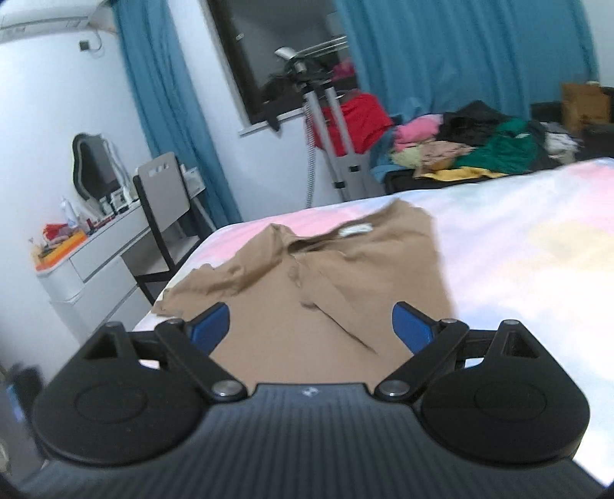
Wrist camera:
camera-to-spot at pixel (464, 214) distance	0.45m
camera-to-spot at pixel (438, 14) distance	1.06m
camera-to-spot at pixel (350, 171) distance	1.31m
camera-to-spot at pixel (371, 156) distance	1.37m
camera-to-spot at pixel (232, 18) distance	1.46m
